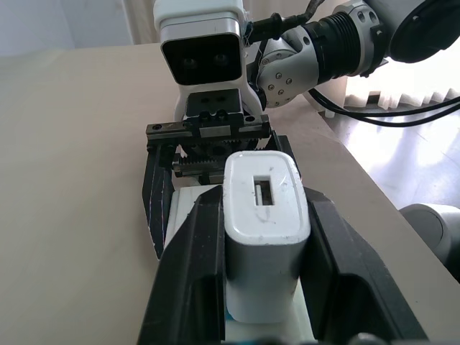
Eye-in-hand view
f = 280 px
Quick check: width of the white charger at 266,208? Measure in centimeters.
2.1 cm
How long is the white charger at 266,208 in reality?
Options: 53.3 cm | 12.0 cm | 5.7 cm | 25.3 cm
5.7 cm
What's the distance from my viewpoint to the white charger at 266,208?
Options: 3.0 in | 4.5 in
3.0 in
